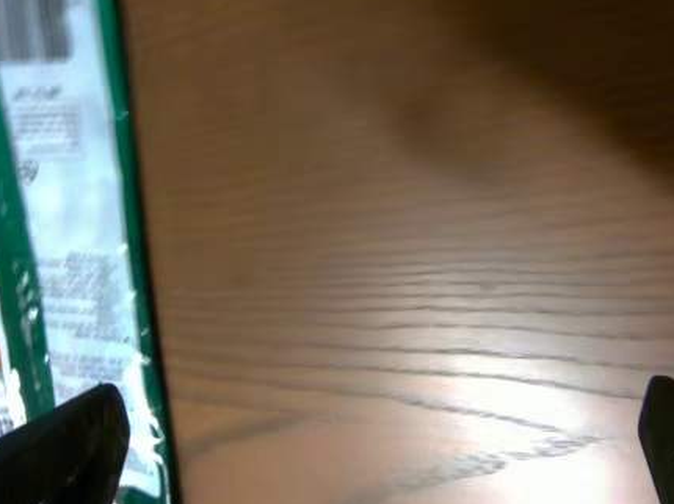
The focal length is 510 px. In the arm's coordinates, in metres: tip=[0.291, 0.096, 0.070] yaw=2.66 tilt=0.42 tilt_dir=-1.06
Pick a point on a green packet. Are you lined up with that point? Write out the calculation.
Green packet: pixel (0, 79)
Spot straight below the gripper: (463, 298)
Error right in the picture ≈ -0.187 m
Error up in the picture ≈ 0.076 m
Picture right, in the arm's axes = (cos(yaw), sin(yaw)) = (cos(2.66), sin(2.66)) = (-0.886, 0.463)
Picture up, in the arm's axes = (-sin(yaw), cos(yaw)) = (-0.463, -0.886)
Move = error right × picture right + error up × picture up = -0.187 × (-0.886, 0.463) + 0.076 × (-0.463, -0.886) = (0.130, -0.154) m
New position = tip + move = (0.291, 0.096) + (0.130, -0.154) = (0.421, -0.058) m
Distance to move = √(0.130² + (-0.154)²) = 0.202 m
Lined up (within 0.02 m)? 0.202 ≥ 0.02, so no
